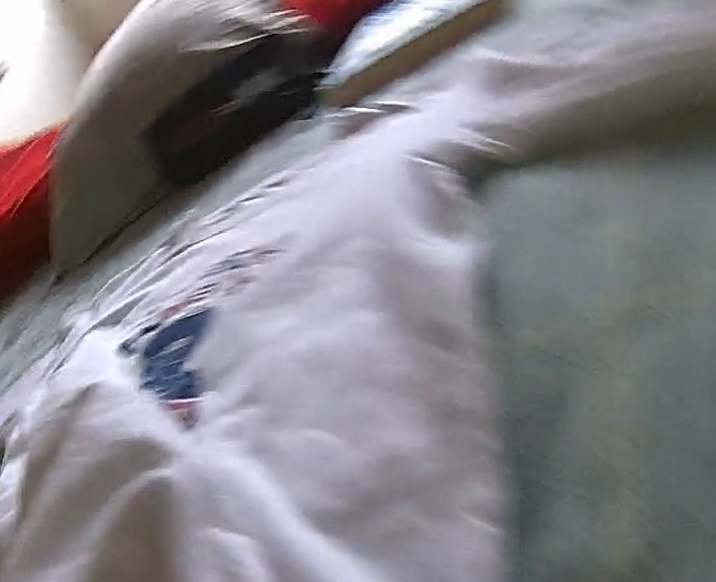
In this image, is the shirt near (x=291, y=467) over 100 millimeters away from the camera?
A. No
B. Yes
B.
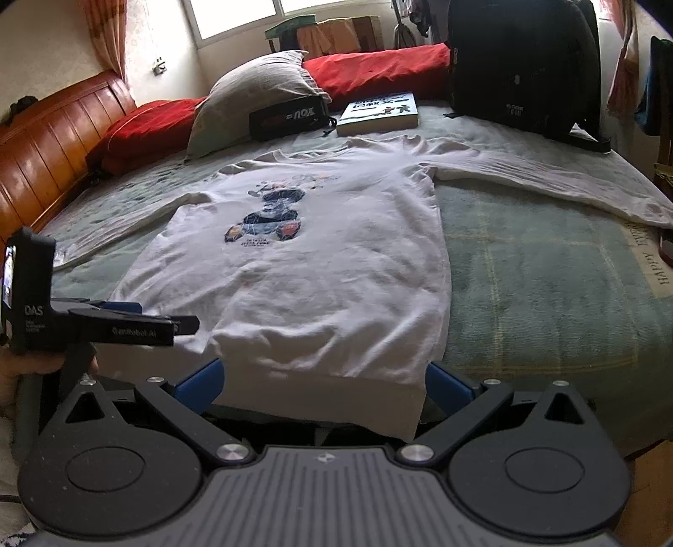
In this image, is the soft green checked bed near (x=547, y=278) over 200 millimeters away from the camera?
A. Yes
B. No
A.
